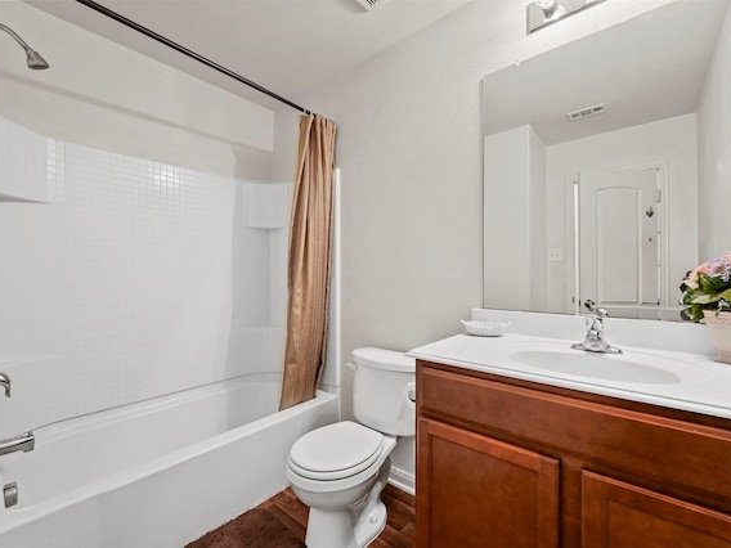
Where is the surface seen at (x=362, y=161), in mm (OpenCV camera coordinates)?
(-16, -662, 2002)

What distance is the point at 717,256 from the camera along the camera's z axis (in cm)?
102

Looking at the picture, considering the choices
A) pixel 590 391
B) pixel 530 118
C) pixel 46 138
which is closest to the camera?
pixel 590 391

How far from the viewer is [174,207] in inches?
83.8

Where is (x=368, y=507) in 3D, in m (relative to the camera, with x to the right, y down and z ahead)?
(0.02, 1.07, 1.55)

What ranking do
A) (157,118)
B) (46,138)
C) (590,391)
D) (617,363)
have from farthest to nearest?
(157,118)
(46,138)
(617,363)
(590,391)

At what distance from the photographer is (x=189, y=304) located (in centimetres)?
219

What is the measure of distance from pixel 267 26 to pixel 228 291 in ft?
5.22

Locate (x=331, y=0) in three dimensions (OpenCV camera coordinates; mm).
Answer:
(-153, -1246, 1554)

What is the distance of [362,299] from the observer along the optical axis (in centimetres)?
201

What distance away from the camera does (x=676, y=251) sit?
1.11 m

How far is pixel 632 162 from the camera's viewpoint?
118 centimetres

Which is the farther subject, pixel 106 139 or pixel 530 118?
pixel 106 139

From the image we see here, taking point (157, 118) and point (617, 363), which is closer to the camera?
point (617, 363)

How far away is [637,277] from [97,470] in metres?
2.52

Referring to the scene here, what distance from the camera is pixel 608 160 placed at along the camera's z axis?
1228 mm

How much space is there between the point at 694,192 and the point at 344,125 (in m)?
1.71

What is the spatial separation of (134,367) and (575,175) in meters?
2.38

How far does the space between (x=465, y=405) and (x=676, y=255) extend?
89cm

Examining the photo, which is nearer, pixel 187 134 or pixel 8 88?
pixel 8 88

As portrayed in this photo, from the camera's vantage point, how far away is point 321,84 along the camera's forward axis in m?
2.24

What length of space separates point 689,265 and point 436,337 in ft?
3.25

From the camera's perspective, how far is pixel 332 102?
219 centimetres
